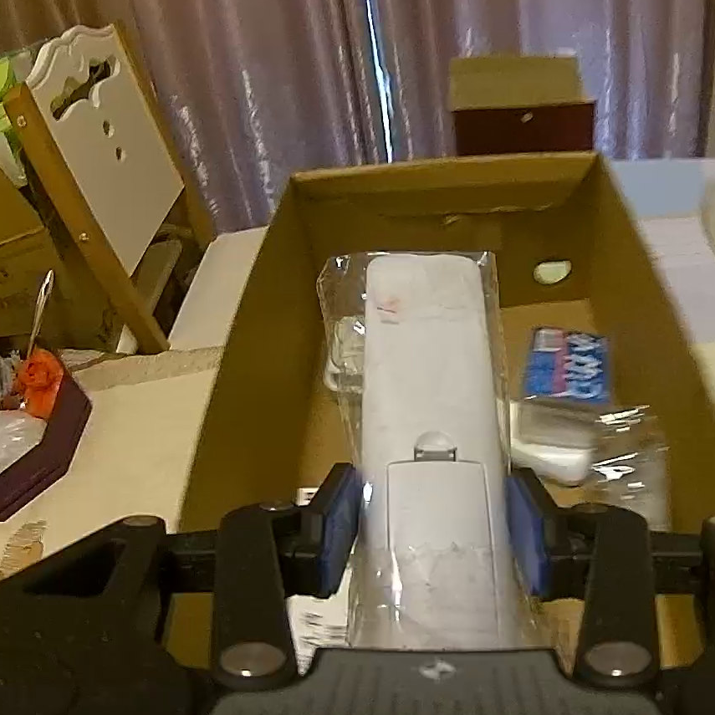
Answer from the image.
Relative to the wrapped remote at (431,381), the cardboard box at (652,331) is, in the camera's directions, 11.1 cm right, 1.3 cm up and 13.6 cm forward.
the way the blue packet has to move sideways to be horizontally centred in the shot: left.
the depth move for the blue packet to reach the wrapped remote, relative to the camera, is closer
